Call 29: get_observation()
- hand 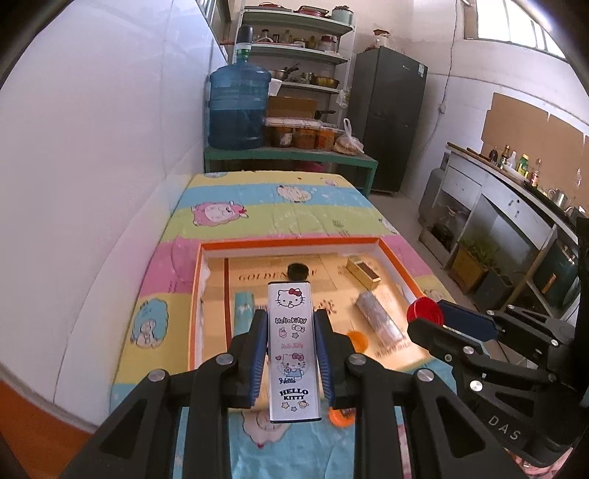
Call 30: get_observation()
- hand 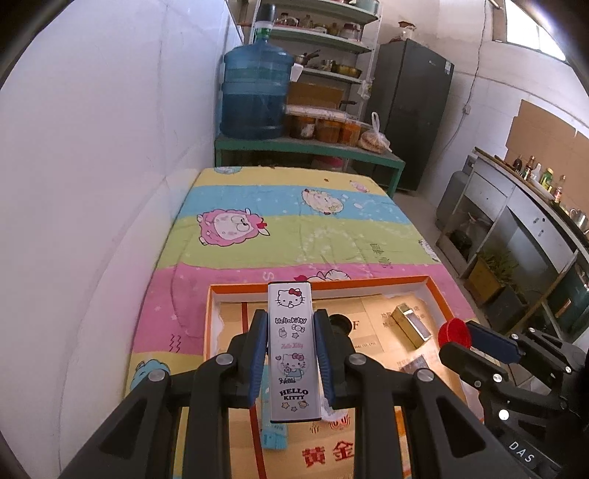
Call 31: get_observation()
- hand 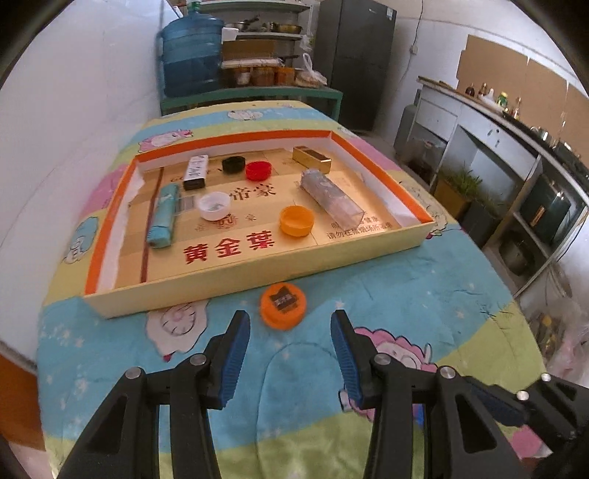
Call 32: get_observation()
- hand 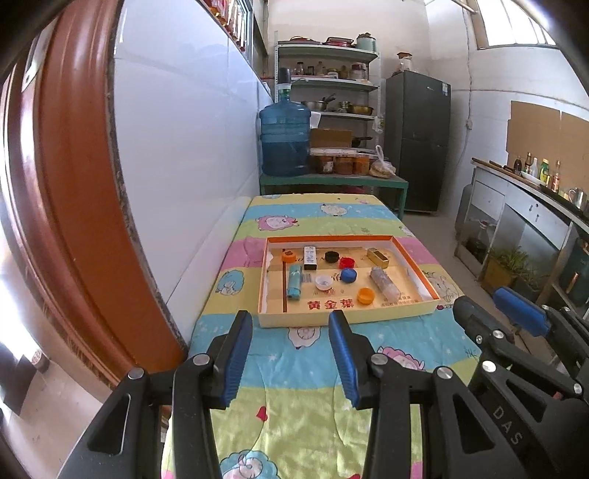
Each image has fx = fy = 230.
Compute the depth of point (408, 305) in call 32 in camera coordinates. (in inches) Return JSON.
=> {"value_in": 12.4}
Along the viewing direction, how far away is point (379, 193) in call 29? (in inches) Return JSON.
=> {"value_in": 84.5}
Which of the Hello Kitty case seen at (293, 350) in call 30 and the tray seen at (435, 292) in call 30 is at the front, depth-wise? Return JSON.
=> {"value": "Hello Kitty case"}
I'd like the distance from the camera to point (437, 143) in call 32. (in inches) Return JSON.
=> {"value_in": 65.7}
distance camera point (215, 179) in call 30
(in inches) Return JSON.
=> {"value_in": 19.7}
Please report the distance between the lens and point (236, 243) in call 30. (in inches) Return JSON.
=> {"value_in": 13.3}
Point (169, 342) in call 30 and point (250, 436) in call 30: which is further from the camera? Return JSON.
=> {"value": "point (169, 342) in call 30"}
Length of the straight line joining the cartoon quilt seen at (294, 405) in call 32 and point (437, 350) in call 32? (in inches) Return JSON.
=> {"value_in": 8.8}
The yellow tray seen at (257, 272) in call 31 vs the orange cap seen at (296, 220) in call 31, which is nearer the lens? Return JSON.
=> {"value": "yellow tray"}
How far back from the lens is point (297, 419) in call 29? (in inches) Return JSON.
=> {"value_in": 3.5}
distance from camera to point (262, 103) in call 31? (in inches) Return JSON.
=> {"value_in": 22.2}
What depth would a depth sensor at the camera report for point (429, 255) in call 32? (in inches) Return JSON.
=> {"value_in": 19.4}
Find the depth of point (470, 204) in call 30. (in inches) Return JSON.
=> {"value_in": 42.8}
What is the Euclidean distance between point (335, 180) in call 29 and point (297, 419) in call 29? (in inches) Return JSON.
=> {"value_in": 27.7}
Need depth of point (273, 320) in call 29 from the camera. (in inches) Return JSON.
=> {"value_in": 4.6}
